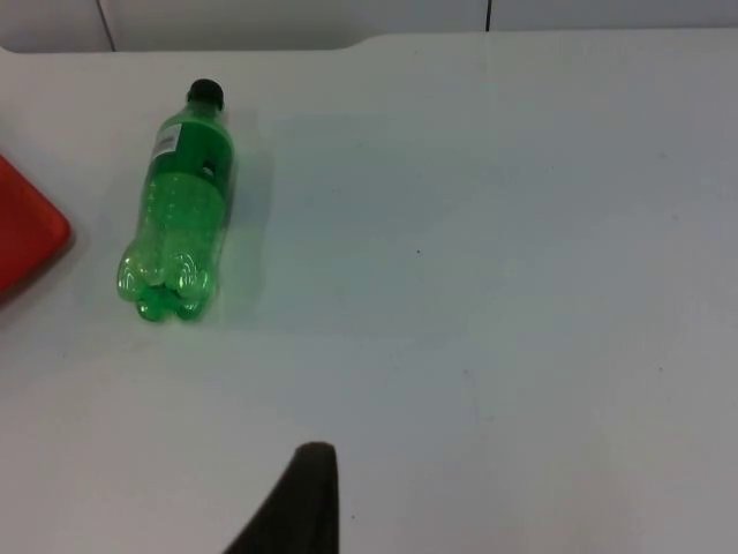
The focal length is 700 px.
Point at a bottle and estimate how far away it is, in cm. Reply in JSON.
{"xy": [167, 266], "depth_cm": 46.9}
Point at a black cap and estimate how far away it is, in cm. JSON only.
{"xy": [205, 91], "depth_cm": 59.9}
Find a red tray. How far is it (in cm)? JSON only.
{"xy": [35, 231], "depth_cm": 55.0}
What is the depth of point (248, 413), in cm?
44.5
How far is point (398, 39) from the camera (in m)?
0.718
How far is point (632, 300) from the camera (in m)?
0.492
